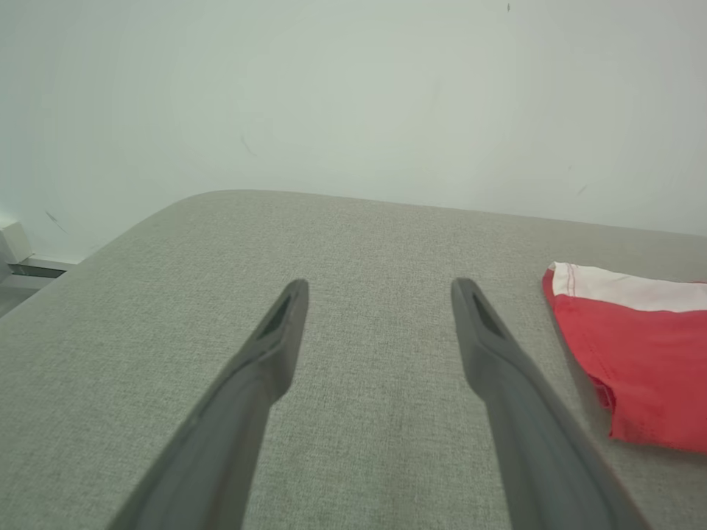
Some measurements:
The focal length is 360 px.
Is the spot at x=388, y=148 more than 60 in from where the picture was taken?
No
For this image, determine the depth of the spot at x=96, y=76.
Around 63.8 cm
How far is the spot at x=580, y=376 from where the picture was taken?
Around 21.9 cm
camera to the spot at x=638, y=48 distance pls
Around 48.6 cm
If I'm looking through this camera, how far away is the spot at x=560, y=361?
Around 22.8 cm
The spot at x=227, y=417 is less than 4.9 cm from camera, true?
No
